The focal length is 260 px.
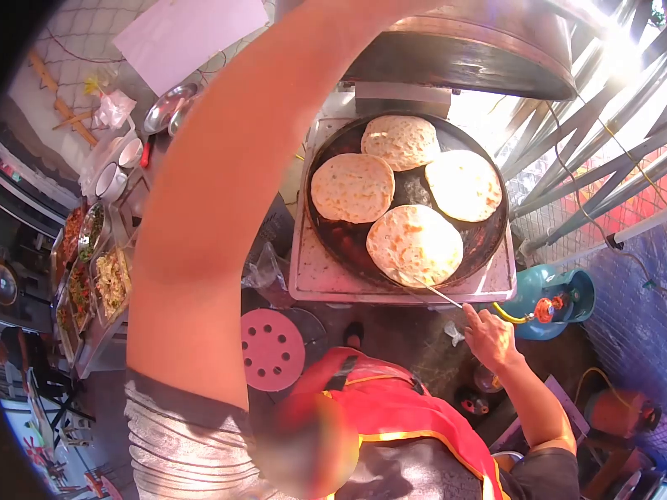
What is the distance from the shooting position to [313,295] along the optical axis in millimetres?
641

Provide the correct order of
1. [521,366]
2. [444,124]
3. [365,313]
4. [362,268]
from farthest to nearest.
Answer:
1. [365,313]
2. [444,124]
3. [362,268]
4. [521,366]

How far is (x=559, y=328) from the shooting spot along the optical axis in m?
0.72

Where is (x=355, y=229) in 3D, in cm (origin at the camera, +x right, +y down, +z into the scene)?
(5.6, -5.3, 66.2)

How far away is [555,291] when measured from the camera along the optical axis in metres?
0.68

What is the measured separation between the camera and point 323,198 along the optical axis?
68.1 cm

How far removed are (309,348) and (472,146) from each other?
1151 mm

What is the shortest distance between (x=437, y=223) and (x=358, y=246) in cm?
21.8

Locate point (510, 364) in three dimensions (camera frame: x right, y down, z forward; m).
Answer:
(0.284, 0.191, 0.315)

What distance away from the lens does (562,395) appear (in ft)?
2.08

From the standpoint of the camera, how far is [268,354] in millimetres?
859

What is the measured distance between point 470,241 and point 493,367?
362 mm

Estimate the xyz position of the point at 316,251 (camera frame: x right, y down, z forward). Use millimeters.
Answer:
(-47, 3, 692)

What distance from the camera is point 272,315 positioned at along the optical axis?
0.90 m

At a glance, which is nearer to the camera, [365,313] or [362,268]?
[362,268]

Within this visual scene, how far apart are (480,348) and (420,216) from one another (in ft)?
1.25

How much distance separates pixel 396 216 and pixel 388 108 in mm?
408

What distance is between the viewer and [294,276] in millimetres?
676

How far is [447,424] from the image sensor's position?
0.664 ft

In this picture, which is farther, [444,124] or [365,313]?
[365,313]

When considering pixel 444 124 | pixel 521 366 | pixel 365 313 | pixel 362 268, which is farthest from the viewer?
pixel 365 313

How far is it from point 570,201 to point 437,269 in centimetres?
83.4
